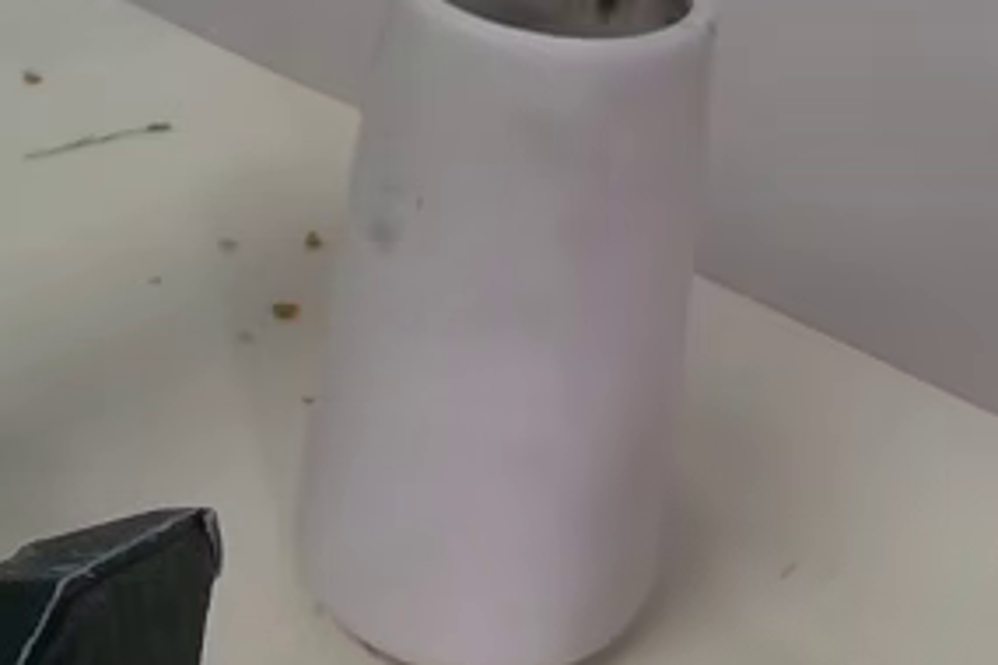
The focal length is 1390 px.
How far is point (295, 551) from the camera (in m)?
0.320
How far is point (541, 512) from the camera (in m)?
0.274
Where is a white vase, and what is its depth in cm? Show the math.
Pixel: (495, 425)
Edge pixels: (337, 281), (684, 325)
Size in the image = sqrt((684 - 337)^2 + (325 - 281)^2) = 350 px
Physical size ≈ 6.8 cm
Depth = focal length * physical size / size in the image = 1390 * 6.8 / 350 = 27.0 cm
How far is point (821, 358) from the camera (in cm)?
42.0
